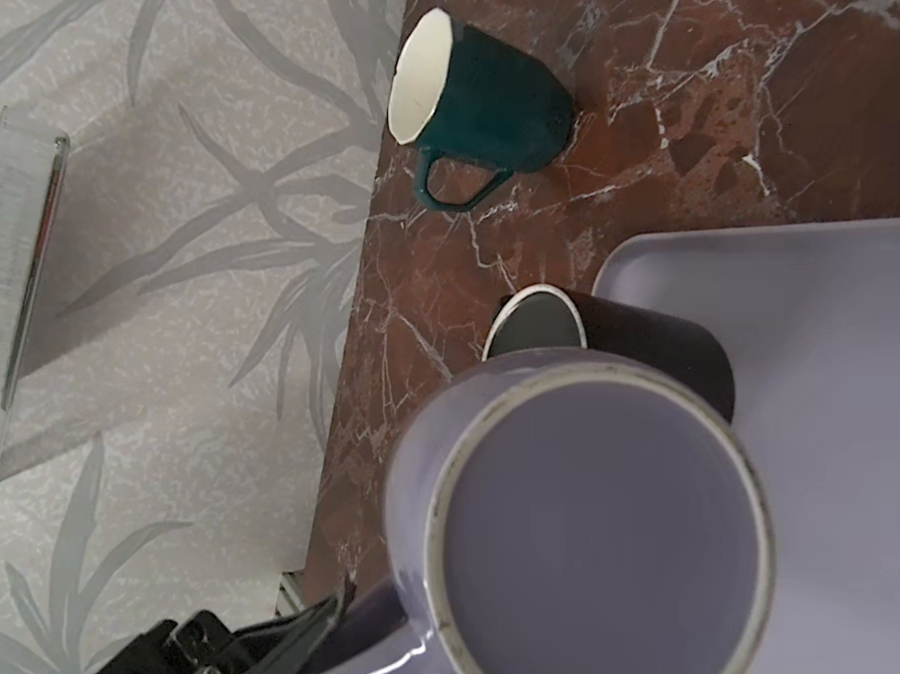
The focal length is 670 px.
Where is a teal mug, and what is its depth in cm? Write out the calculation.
Location: (477, 103)
Edge pixels: (392, 87), (545, 164)
Span in the image = sqrt((545 - 392)^2 + (164 - 87)^2) = 171 px
Real span ≈ 12.1 cm
Depth = focal length * real span / span in the image = 670 * 12.1 / 171 = 47.4 cm
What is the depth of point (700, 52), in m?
0.39
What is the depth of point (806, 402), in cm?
29.7
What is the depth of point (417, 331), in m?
0.64
